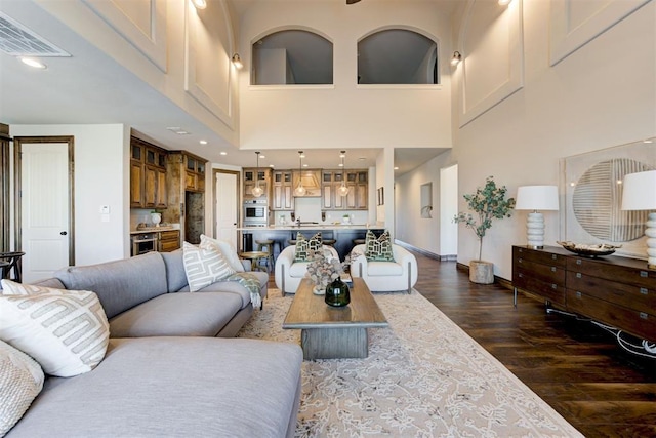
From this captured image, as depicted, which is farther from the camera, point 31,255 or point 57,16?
point 31,255

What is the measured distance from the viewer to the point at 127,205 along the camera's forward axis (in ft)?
13.5

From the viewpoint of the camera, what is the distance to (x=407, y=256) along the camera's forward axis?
3.97 meters

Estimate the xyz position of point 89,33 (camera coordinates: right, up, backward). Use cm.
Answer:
(-189, 147, -217)

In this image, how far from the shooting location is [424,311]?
3260 millimetres

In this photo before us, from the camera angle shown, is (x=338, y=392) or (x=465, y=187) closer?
(x=338, y=392)

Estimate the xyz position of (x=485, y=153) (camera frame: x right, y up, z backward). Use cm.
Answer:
(276, 115, -479)

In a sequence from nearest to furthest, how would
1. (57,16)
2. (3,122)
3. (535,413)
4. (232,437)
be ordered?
(232,437), (535,413), (57,16), (3,122)

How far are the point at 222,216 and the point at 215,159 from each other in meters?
1.54

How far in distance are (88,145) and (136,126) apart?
2.28 ft

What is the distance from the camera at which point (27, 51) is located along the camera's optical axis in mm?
2244

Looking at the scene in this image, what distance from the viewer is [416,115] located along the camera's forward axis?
584 cm

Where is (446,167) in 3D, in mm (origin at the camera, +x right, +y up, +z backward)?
(2705, 1171, -6238)

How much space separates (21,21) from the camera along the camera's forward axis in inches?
75.9

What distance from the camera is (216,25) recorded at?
475 cm

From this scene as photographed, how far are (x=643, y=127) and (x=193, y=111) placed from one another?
500 cm

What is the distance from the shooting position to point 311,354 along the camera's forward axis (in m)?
2.22

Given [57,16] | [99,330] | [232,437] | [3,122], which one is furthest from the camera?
[3,122]

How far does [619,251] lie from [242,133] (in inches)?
237

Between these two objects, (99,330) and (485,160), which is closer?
(99,330)

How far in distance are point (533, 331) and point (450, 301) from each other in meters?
1.03

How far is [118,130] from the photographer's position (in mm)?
4074

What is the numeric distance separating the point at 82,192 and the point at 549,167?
6475 mm
